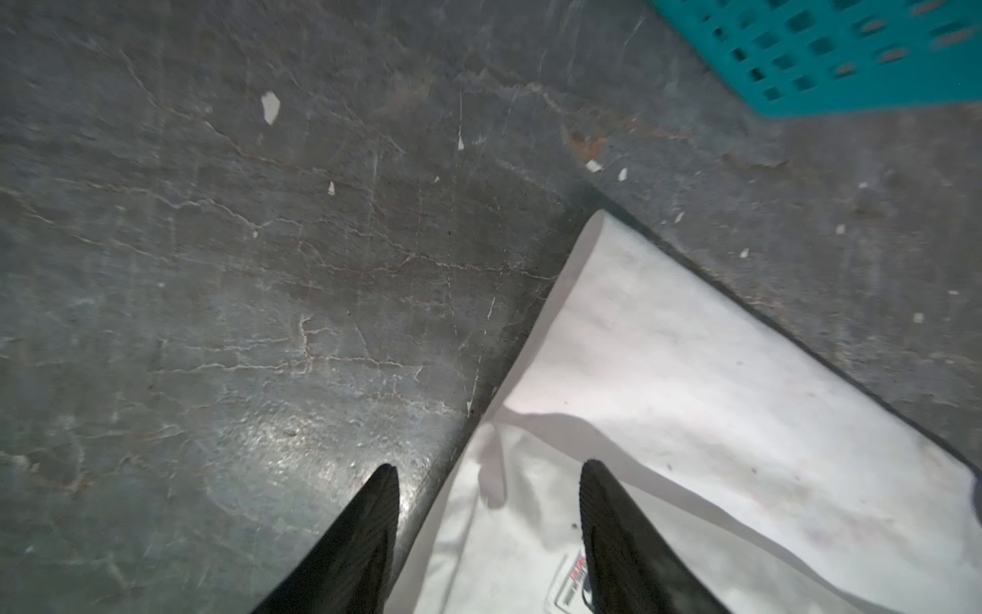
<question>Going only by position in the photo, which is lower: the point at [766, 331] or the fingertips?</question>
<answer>In the photo, the fingertips appear lower than the point at [766, 331].</answer>
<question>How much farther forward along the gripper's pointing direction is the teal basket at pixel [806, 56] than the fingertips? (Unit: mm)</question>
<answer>74 mm in the pointing direction.</answer>
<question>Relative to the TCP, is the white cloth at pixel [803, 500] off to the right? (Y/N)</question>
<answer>Y</answer>
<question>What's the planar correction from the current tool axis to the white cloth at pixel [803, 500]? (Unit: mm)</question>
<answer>The alignment correction needed for the white cloth at pixel [803, 500] in the gripper frame is 161 mm right and 78 mm down.</answer>
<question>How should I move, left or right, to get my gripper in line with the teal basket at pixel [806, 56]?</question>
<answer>That's right.</answer>
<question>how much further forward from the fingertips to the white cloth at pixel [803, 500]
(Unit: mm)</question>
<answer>49 mm or so.</answer>
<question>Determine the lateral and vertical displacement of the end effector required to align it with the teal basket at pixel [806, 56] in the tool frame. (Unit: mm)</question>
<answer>The gripper should go 109 mm right and 103 mm up.</answer>
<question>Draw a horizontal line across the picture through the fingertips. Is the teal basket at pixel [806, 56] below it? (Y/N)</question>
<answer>N.</answer>
